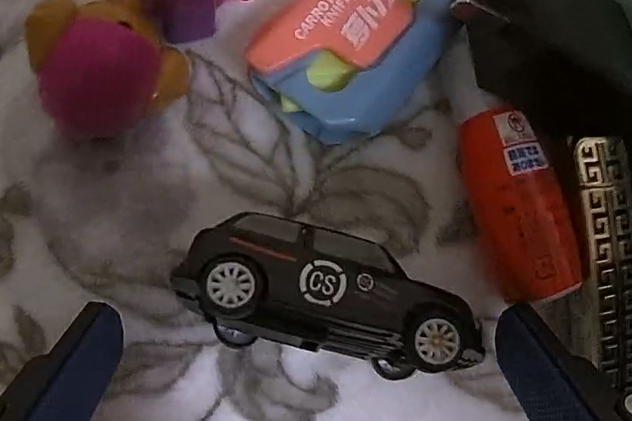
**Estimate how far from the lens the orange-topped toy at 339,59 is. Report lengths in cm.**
The orange-topped toy at 339,59 sits about 11.5 centimeters away.

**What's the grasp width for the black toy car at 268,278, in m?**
0.026 meters

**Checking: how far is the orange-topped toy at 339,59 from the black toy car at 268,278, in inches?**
My estimate is 2.3 inches.

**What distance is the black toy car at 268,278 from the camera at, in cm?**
It's roughly 9.2 centimeters from the lens.

